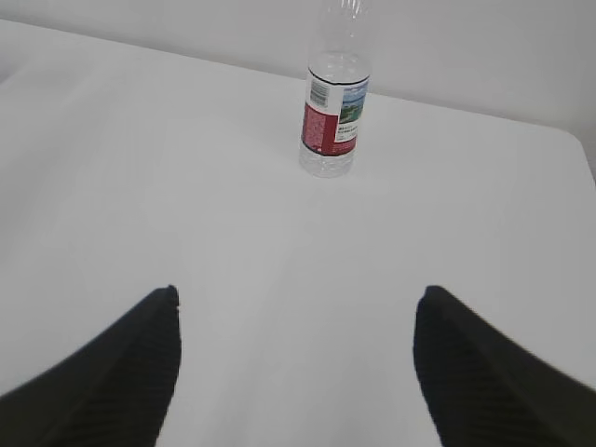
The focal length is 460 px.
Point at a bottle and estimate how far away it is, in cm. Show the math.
Location: (338, 74)
Edge pixels: (306, 84), (366, 90)
Size in the image = sqrt((366 - 306)^2 + (90 - 84)^2) = 60 px
Actual size: about 5.9 cm
Depth = focal length * actual size / size in the image = 460 * 5.9 / 60 = 45.2 cm
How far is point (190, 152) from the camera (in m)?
0.533
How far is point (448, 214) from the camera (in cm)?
49.1
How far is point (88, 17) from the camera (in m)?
0.705
